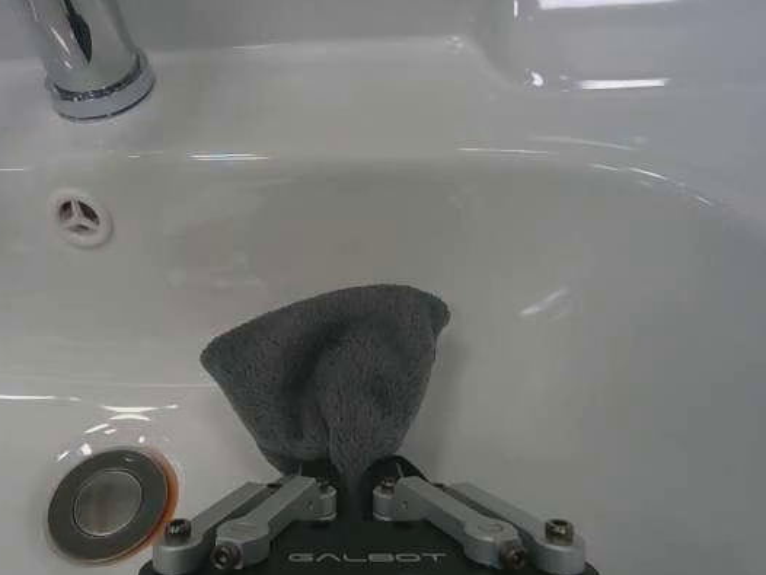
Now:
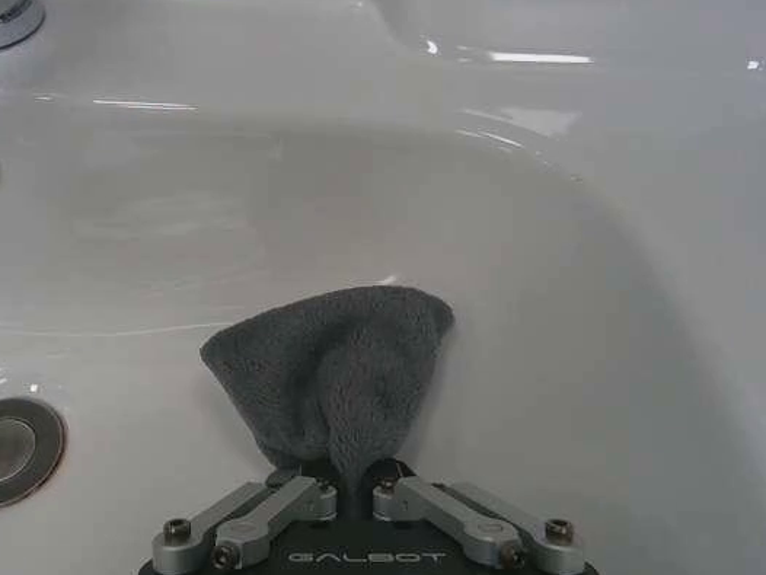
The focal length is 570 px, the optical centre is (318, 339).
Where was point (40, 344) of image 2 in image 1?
[144, 395]
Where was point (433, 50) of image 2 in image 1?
[538, 82]
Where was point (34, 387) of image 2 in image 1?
[141, 439]
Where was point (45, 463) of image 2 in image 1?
[151, 517]
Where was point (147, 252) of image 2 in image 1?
[251, 301]
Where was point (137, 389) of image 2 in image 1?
[240, 439]
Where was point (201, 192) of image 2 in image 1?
[306, 239]
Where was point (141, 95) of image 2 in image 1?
[247, 147]
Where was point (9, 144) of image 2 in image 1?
[122, 202]
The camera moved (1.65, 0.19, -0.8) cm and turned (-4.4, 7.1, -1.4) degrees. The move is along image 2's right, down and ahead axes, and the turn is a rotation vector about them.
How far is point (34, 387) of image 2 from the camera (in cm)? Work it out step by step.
Same point in image 1: (141, 439)
Lens distortion: small
With the camera's turn undone = (141, 439) rotated by (4.4, -7.1, 1.4) degrees = (60, 393)
Disparity in x = 60 − 34 = 26 px
Pixels from centre = 60 − 318 = -258 px
Depth = (focal length × move right − pixels from centre × move ahead) ÷ disparity = (570 × 1.65 − (-258) × (-0.8)) ÷ 26 = (940.5 − 206.4) ÷ 26 = 734.1 ÷ 26 = 28.2 cm
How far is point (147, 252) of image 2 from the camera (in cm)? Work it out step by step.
Same point in image 1: (251, 301)
Lens distortion: small
With the camera's turn undone = (251, 301) rotated by (4.4, -7.1, 1.4) degrees = (179, 253)
Disparity in x = 179 − 147 = 32 px
Pixels from centre = 179 − 318 = -139 px
Depth = (focal length × move right − pixels from centre × move ahead) ÷ disparity = (570 × 1.65 − (-139) × (-0.8)) ÷ 32 = (940.5 − 111.2) ÷ 32 = 829.3 ÷ 32 = 25.9 cm
